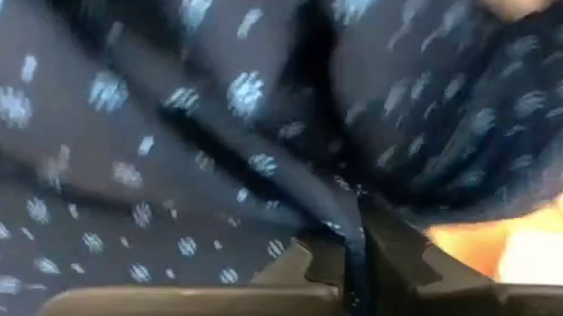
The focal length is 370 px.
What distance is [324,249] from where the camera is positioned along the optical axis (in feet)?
0.229

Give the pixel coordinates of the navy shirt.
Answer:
[339,204]

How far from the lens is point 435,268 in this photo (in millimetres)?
61

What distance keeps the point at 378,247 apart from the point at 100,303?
5.0 cm

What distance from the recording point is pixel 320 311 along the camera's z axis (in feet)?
0.118

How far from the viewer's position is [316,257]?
6.7 cm

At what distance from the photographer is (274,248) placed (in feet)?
0.430

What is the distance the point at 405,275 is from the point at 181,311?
38mm

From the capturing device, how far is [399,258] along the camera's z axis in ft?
0.214

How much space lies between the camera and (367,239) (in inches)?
3.14

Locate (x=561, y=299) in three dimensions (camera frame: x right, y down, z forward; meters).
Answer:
(0.026, 0.013, 0.033)

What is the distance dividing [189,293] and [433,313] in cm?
3.1

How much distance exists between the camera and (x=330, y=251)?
69mm

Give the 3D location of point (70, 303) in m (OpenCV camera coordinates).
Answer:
(-0.020, 0.014, 0.038)
